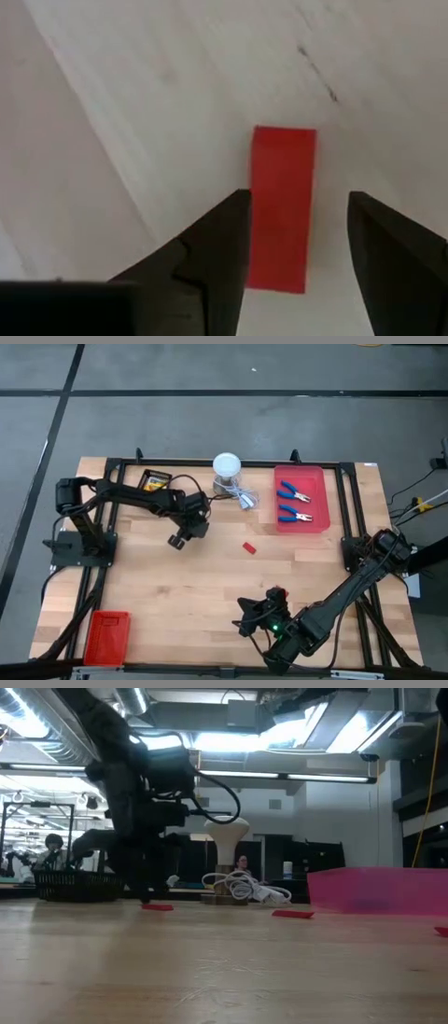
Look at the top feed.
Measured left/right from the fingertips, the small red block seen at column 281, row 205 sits 0.4 cm to the left.
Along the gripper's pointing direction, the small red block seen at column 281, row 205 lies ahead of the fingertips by 0.5 cm.
